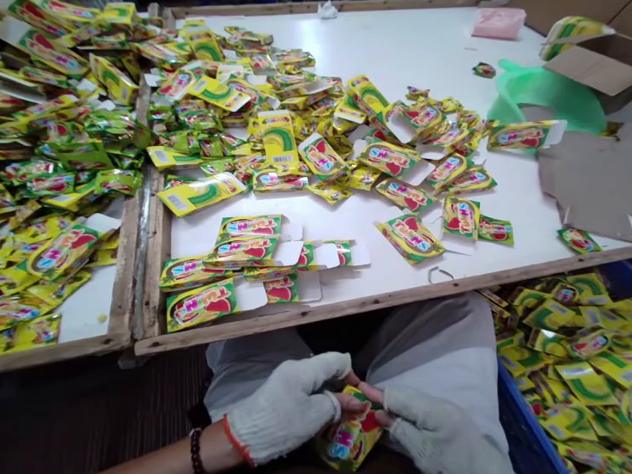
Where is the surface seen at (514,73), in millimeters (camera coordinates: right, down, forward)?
(405, -443, 502)

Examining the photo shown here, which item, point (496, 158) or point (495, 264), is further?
point (496, 158)

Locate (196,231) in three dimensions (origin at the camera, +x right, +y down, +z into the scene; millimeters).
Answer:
(-189, -13, 436)

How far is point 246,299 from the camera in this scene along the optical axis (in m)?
0.349

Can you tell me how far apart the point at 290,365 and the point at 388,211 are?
0.316 m

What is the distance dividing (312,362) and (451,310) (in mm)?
321

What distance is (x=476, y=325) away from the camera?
0.457 metres

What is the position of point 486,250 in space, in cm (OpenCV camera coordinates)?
(26.9, 2.7, 41.3)

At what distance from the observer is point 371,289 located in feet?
1.260

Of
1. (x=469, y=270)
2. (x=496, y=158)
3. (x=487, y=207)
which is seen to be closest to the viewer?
(x=469, y=270)

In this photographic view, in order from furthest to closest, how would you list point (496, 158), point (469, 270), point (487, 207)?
point (496, 158), point (487, 207), point (469, 270)

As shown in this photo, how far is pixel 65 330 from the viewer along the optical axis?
0.359 metres

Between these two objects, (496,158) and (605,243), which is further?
(496,158)

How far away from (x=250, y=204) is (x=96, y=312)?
0.912ft

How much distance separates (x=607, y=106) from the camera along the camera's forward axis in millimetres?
507

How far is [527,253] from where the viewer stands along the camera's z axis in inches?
16.45

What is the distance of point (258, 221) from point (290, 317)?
18.6cm

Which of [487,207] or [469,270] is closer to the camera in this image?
[469,270]

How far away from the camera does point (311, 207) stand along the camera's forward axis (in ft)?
1.487

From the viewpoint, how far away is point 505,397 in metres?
0.554

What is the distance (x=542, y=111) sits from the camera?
1.893 feet

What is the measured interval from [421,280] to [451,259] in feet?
0.229

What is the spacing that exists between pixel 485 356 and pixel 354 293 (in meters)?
0.268
